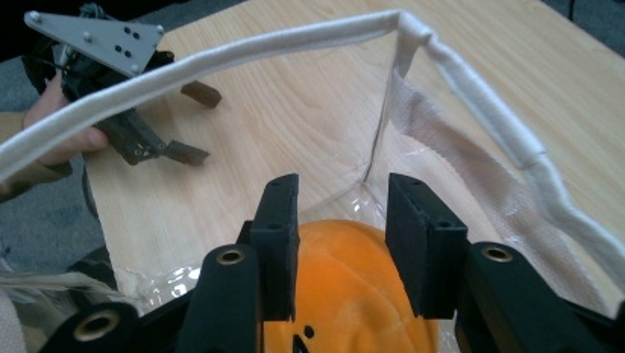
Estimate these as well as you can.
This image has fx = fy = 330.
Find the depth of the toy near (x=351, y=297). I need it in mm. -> 156 mm
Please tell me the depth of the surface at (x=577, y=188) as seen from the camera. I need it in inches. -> 12.4 in
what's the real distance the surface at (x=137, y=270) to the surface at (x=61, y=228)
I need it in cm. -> 87.3 cm
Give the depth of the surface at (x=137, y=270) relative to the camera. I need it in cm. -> 30.3 cm
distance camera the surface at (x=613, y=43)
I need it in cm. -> 121.6 cm
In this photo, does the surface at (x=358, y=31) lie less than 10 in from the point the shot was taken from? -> yes
